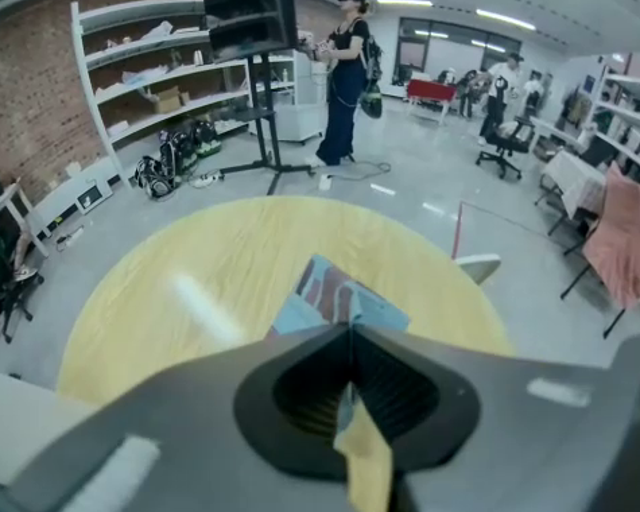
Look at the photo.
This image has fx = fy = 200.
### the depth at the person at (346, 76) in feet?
Approximately 4.0 feet.

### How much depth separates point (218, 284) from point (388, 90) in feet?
Depth difference is 14.2 feet.

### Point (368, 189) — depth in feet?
Approximately 5.2 feet.

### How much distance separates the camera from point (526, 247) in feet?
It's about 3.7 feet away.

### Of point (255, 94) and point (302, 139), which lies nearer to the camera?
Point (255, 94) is nearer the lens.

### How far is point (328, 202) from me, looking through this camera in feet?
Looks like 1.1 feet.

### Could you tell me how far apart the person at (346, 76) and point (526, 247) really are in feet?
I get 6.5 feet.

